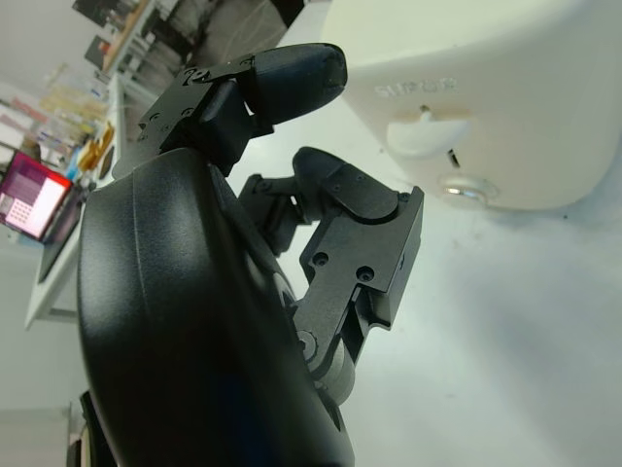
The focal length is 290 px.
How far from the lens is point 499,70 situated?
98 mm

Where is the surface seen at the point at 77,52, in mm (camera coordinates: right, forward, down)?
(-1964, 2471, -1512)

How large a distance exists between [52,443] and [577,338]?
2054mm

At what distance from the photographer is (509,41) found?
0.09 m

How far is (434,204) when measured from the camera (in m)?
0.24

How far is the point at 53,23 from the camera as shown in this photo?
2349 mm

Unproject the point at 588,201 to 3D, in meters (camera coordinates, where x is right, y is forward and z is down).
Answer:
(0.178, 0.176, -0.015)

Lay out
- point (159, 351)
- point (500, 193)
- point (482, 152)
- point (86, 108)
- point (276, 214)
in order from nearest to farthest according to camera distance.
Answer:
point (159, 351) < point (276, 214) < point (482, 152) < point (500, 193) < point (86, 108)

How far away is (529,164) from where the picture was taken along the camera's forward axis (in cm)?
14.1

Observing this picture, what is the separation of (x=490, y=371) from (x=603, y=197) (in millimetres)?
127

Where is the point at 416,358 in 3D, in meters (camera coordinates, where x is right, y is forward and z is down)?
(0.083, 0.209, 0.096)

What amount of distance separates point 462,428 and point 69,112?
187.3 centimetres

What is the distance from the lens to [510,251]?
0.20 m

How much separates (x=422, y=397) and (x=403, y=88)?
19.6 cm

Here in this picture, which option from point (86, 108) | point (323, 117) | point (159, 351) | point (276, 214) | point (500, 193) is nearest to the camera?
point (159, 351)

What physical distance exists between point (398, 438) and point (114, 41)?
310.6cm

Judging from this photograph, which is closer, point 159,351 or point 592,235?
point 159,351

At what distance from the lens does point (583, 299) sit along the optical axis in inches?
6.41

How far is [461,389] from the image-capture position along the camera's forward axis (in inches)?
7.32

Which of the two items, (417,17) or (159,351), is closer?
(159,351)

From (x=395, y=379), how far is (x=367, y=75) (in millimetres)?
204

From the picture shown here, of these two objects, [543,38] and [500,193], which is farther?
[500,193]

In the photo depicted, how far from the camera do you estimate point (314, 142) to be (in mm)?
362
